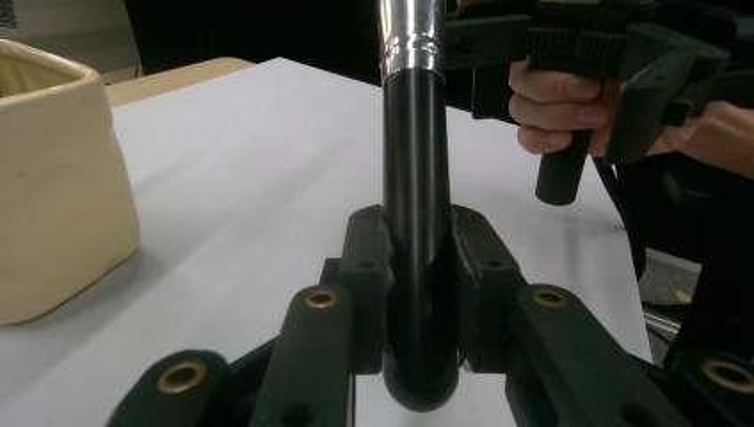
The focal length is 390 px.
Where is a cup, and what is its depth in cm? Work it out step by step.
Location: (70, 217)
Edge pixels: (70, 61), (70, 298)
Size in pixels = 298 - 61 = 237 px
Actual size: about 11.7 cm
Depth = focal length * actual size / size in pixels = 390 * 11.7 / 237 = 19.3 cm
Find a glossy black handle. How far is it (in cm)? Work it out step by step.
Location: (561, 164)
Edge pixels: (541, 159), (582, 170)
Size in pixels = sqrt((582 - 541)^2 + (170 - 159)^2) = 42 px
Actual size: about 2.4 cm
Depth = focal length * actual size / size in pixels = 390 * 2.4 / 42 = 22.3 cm
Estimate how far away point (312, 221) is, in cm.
28.9
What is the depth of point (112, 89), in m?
0.46
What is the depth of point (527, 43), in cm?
17.7
